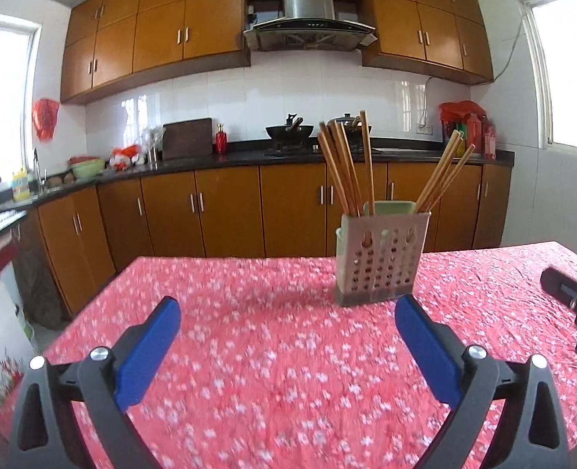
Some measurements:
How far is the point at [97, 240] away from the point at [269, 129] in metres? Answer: 1.39
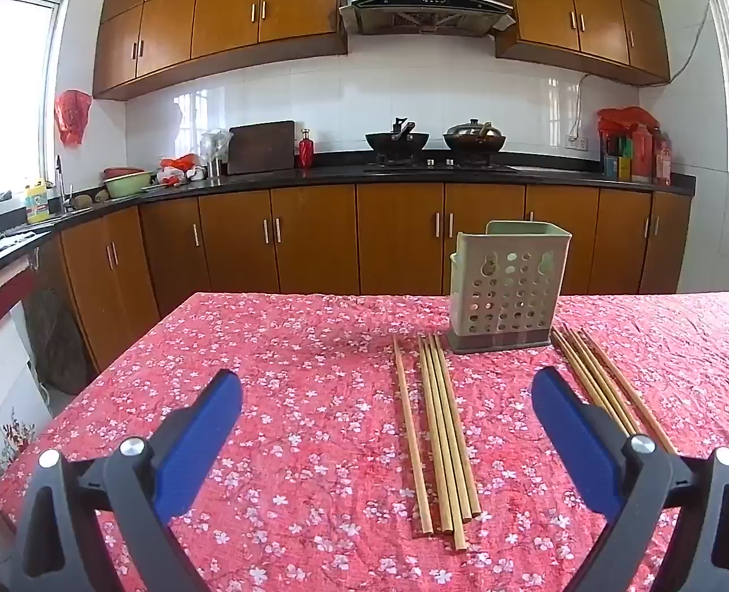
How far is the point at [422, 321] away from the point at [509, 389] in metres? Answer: 0.17
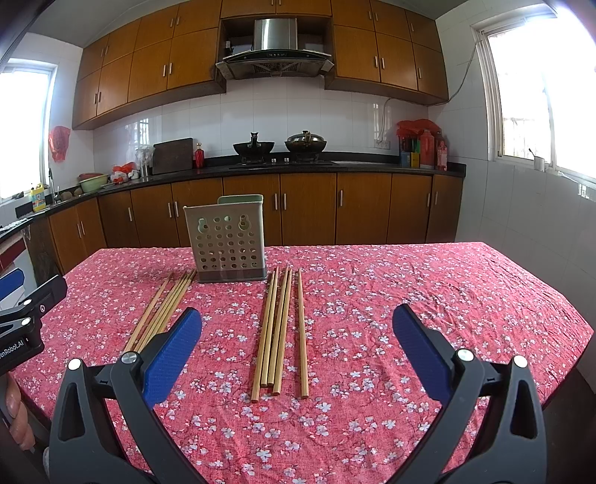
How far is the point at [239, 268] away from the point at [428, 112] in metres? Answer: 2.54
